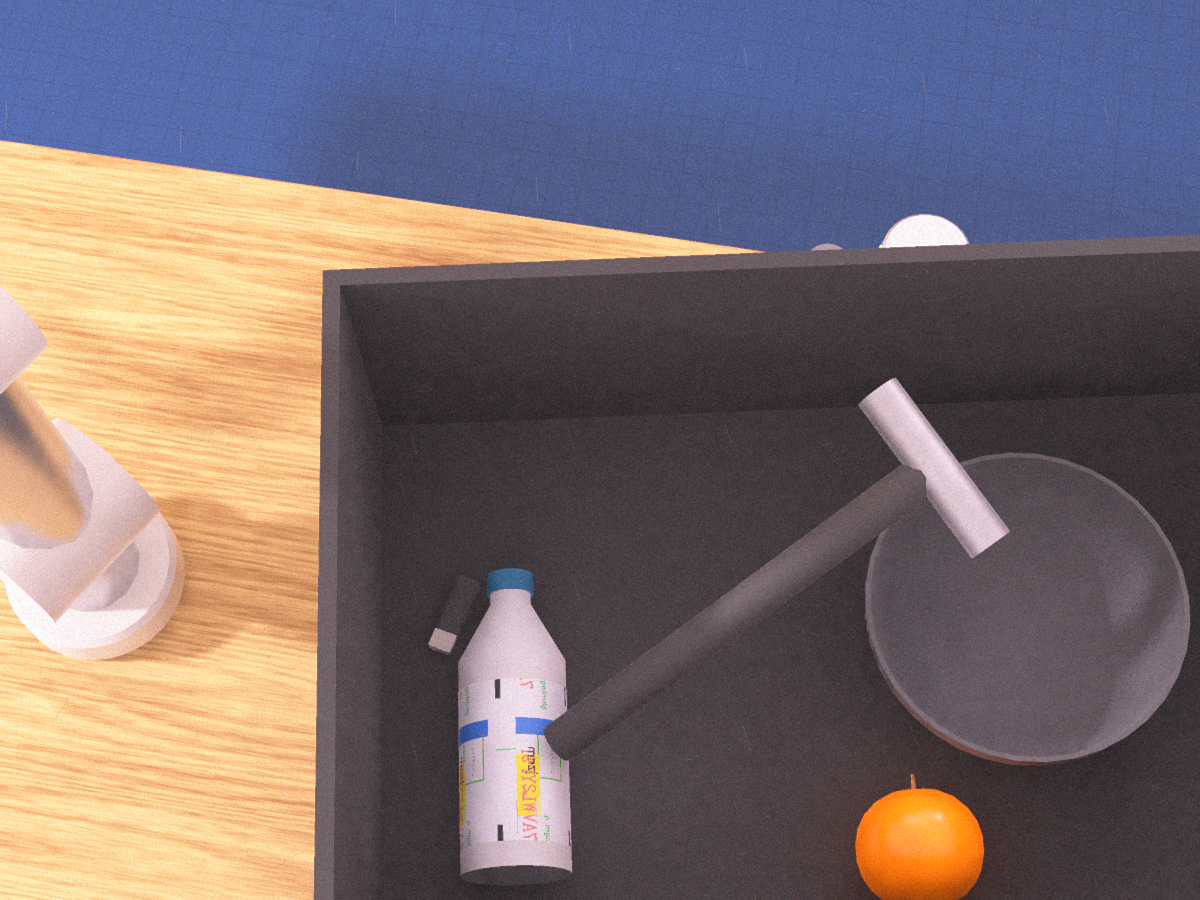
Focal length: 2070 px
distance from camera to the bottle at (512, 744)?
126 cm
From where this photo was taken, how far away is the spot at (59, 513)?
120 cm
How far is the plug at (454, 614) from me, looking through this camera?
135 cm
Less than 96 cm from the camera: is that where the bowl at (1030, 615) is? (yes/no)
no
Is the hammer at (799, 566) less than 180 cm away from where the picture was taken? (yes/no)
yes
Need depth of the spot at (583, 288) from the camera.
123 cm
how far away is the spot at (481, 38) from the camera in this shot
224 cm
